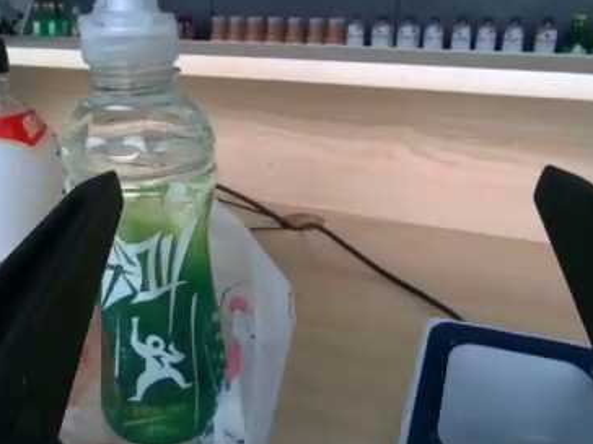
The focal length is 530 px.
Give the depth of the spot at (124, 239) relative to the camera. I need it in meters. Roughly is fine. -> Around 0.23 m.
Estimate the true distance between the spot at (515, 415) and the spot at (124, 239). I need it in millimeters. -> It's about 187 mm.
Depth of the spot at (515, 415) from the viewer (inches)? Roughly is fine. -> I'd say 9 in.
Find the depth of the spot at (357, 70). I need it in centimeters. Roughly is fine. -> Approximately 42 cm.
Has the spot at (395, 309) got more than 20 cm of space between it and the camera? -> yes
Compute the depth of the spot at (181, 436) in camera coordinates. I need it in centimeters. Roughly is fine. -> Around 28 cm.
